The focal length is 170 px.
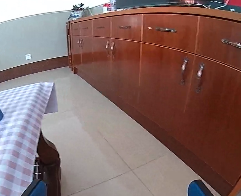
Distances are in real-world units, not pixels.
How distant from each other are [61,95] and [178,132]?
1231 mm

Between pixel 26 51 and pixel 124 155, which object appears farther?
pixel 26 51

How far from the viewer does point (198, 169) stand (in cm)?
74.1

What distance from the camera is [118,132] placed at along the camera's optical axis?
1.087m

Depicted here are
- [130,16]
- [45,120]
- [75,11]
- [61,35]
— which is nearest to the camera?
[130,16]

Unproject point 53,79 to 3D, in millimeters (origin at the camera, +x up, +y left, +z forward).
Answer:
(284, 898, 2188)

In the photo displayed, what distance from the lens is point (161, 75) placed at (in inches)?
34.48

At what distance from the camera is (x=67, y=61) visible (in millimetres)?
2777

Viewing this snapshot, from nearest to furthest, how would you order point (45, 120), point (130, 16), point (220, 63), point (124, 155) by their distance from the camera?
point (220, 63) < point (124, 155) < point (130, 16) < point (45, 120)

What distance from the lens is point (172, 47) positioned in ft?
2.533

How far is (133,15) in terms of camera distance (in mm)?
971

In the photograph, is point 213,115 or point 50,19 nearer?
point 213,115

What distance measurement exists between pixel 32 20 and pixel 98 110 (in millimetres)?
1995

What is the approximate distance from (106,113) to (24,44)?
6.568 ft

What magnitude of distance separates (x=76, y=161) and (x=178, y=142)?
56.4 cm

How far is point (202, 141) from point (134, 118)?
579 millimetres

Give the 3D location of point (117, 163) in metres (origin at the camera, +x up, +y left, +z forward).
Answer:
(-0.337, 0.013, 0.838)

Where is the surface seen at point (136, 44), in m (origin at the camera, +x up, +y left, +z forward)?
(0.330, -0.098, 1.009)

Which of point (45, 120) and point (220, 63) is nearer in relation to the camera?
point (220, 63)

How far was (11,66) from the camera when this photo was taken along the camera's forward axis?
7.564 feet

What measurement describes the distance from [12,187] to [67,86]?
5.837 feet

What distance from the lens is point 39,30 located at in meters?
2.334

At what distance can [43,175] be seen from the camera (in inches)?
24.42
